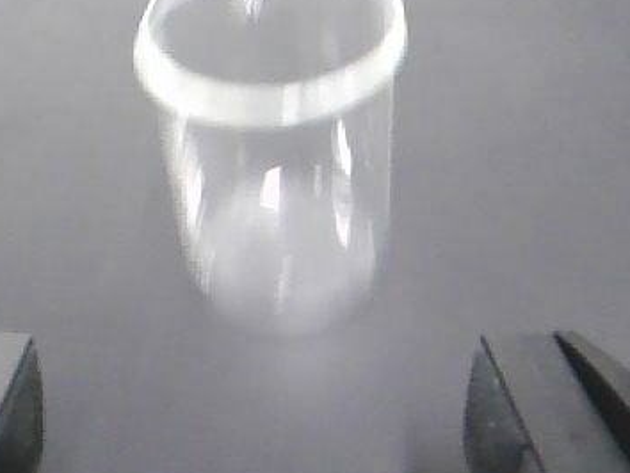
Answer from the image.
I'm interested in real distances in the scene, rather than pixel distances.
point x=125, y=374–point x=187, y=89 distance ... 5.9 centimetres.
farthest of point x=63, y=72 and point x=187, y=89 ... Point x=63, y=72.
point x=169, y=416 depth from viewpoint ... 17.2 centimetres.
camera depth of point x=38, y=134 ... 23.3 centimetres.
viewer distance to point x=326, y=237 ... 19.3 centimetres.
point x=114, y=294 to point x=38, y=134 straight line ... 6.5 centimetres.
